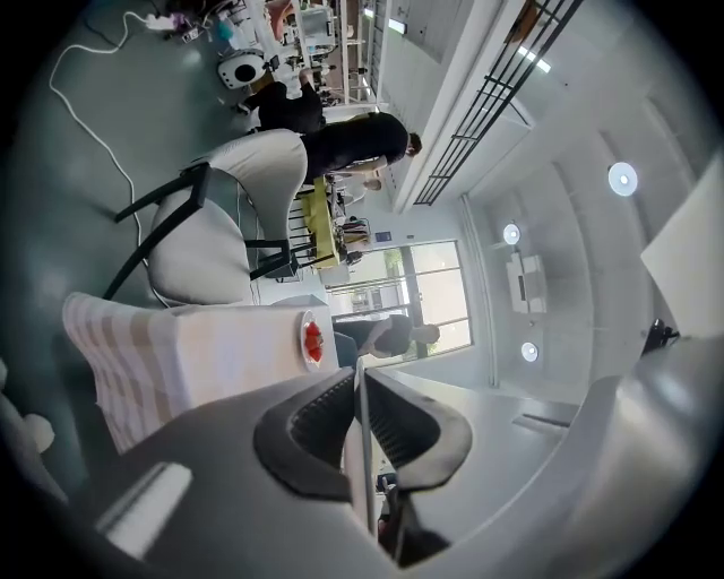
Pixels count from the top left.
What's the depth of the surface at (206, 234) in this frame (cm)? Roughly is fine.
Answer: I'd say 41 centimetres.
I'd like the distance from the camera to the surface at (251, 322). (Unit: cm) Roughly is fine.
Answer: Depth: 19 centimetres.
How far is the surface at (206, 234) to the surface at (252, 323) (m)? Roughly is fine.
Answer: Somewhere around 0.46 metres.
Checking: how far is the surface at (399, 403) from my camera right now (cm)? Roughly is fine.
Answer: I'd estimate 7 centimetres.
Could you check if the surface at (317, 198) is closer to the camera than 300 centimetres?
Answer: Yes.
